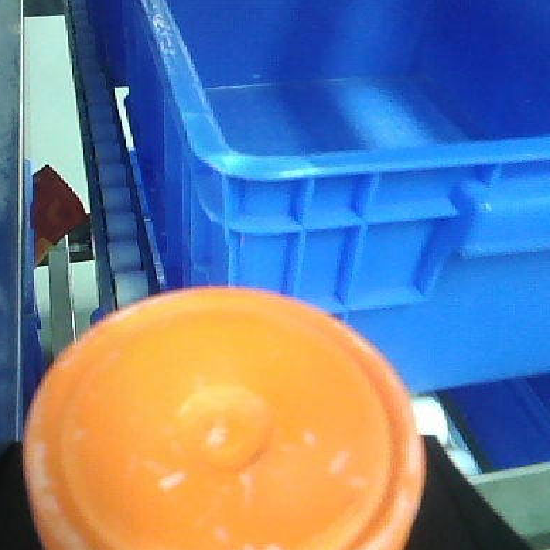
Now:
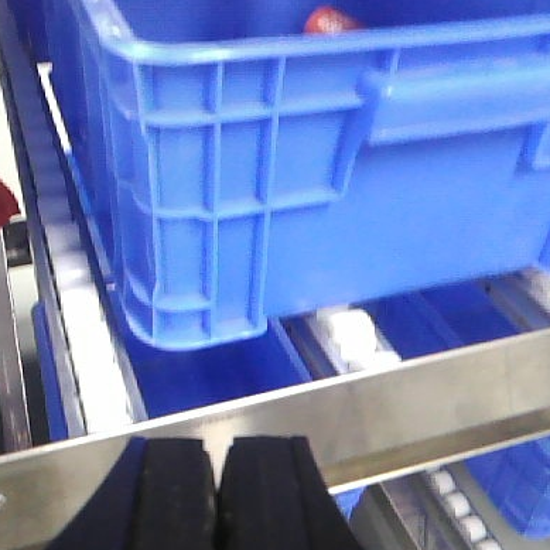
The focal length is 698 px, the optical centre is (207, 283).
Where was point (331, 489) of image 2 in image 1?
out of view
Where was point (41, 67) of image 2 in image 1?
[118, 91]
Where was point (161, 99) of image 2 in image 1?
[248, 208]
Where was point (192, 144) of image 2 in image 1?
[275, 248]
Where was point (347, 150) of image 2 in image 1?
[435, 257]
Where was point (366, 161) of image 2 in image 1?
[455, 266]
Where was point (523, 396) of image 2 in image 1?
out of view
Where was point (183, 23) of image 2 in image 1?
[264, 56]
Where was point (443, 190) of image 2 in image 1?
[533, 291]
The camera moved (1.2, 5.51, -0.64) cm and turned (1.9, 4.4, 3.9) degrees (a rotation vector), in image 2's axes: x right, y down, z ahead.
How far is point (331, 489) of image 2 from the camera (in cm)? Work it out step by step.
Same point in image 1: out of view, so can't triangulate
Depth ~ 39.2 cm
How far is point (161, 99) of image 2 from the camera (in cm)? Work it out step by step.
Same point in image 1: (248, 208)
Lens distortion: small
Corrected for the turn = (248, 208) rotated by (-1.9, -4.4, -3.9) degrees = (190, 231)
Shift in y = 231 - 99 = 132 px
Pixels from centre = 231 - 283 = -52 px
Depth = (focal length * move down - pixels from centre * move ahead) / shift = (698 * 5.51 - (-52) * (-0.64)) / 132 = (3845.98 - 33.28) / 132 = 3812.7 / 132 = 28.9 cm
